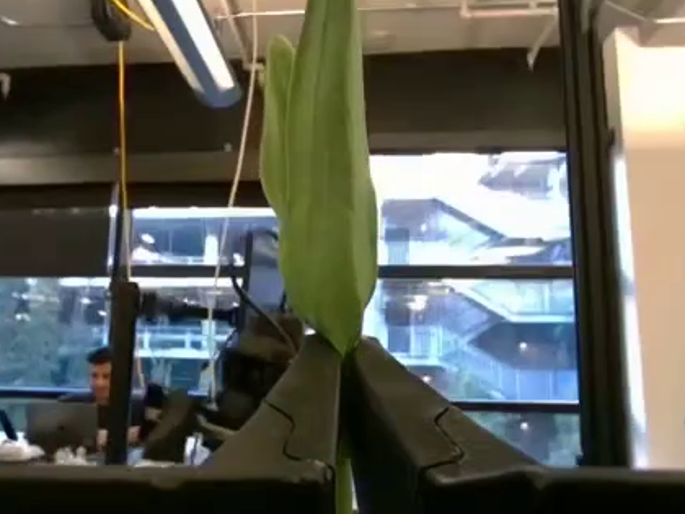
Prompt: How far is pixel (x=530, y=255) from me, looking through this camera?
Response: 3.60 m from the camera.

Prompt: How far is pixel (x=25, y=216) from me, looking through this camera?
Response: 3.32 m from the camera.

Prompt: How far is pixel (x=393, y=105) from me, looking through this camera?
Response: 3.46 m from the camera.

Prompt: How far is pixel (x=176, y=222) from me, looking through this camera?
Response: 3.44 m from the camera.

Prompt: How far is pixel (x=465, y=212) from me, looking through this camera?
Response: 3.60 m from the camera.

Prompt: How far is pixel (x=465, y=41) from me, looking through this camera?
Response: 3.43 m from the camera.

